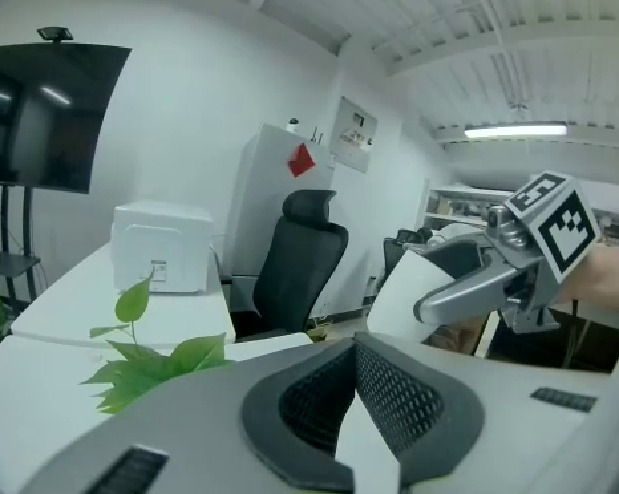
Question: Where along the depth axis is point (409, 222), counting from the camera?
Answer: ~101.0 in.

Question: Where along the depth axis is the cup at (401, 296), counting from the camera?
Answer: ~6.6 in.

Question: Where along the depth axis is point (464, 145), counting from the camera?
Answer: ~98.7 in.

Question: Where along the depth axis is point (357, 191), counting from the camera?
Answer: ~70.3 in.

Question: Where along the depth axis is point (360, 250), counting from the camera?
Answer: ~78.4 in.

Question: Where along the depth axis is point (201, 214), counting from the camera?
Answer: ~27.0 in.

